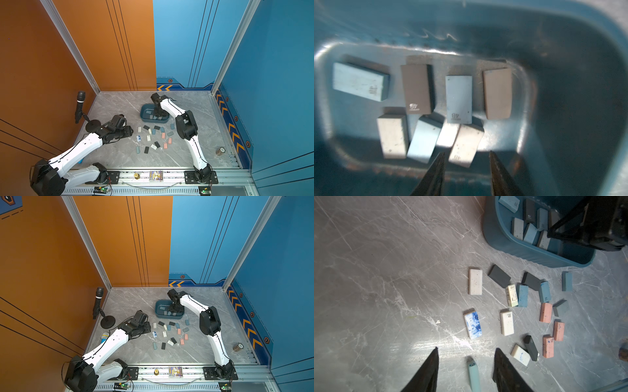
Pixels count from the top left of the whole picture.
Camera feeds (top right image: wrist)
### The pale grey eraser located at (465, 145): how long (inches)?
1.8 in

### What depth would a depth sensor at the camera report for the pale grey eraser located at (465, 145) (inches)?
4.5 in

### To pick up the pale grey eraser located at (465, 145), how wide is it across (inches)?
1.0 in

